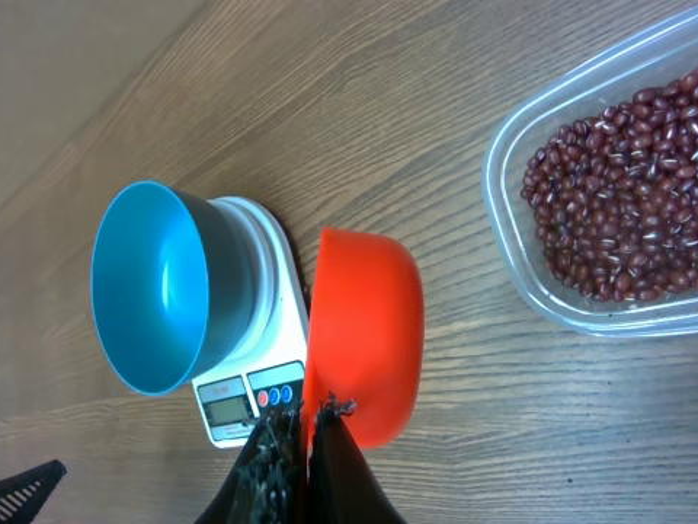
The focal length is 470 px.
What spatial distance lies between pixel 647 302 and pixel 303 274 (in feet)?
0.810

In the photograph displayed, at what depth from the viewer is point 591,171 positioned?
237mm

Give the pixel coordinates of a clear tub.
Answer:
[514,240]

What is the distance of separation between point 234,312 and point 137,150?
0.316 m

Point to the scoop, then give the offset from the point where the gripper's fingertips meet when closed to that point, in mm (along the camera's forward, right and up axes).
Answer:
(368, 342), offset (8, 12, 17)

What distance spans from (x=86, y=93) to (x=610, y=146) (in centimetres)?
58.7

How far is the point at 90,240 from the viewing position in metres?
0.612

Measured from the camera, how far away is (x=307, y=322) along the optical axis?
38.0cm

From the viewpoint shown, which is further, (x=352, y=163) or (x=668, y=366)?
(x=352, y=163)

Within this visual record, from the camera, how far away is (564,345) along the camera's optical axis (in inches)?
11.23

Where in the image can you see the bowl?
[150, 284]

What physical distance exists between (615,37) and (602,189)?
0.331 feet

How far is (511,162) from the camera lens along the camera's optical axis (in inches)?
9.45

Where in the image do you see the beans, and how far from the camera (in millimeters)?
(666,175), 221 millimeters

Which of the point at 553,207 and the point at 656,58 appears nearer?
the point at 656,58

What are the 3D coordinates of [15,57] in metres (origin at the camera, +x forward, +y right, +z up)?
(0.479, -0.361, 0.222)

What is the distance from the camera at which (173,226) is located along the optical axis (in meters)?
0.415

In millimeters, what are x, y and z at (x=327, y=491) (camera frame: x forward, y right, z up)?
(64, -3, -31)

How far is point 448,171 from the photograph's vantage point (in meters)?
0.326

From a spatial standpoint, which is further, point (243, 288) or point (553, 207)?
point (243, 288)

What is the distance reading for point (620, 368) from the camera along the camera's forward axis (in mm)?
270
